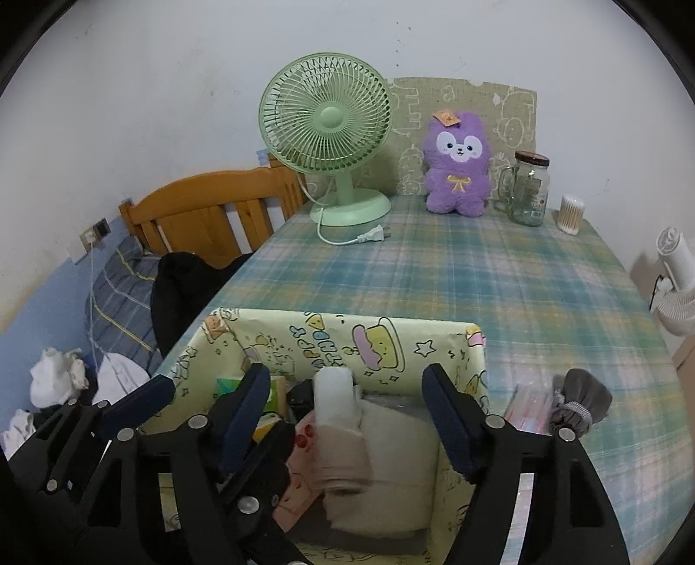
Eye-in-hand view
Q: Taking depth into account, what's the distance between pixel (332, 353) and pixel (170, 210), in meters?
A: 0.947
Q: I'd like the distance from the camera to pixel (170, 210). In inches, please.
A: 31.2
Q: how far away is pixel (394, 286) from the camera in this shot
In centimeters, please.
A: 34.1
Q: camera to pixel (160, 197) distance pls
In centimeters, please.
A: 76.6
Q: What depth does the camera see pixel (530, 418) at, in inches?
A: 6.7
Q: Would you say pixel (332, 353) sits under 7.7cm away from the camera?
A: no
